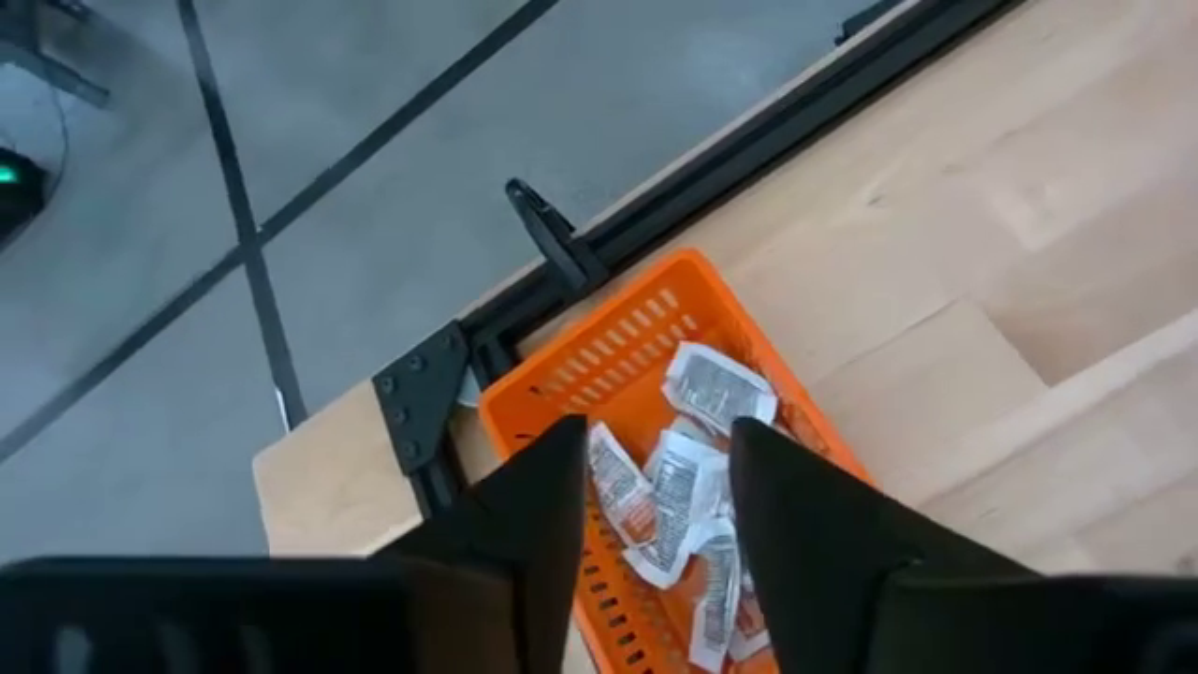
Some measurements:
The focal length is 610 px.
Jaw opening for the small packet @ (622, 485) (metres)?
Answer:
about 0.02 m
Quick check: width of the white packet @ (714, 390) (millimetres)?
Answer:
about 28 mm
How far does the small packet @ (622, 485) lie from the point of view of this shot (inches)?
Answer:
about 11 in
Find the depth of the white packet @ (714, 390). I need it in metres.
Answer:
about 0.26 m
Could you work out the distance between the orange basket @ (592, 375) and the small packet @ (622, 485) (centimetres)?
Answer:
about 5 cm
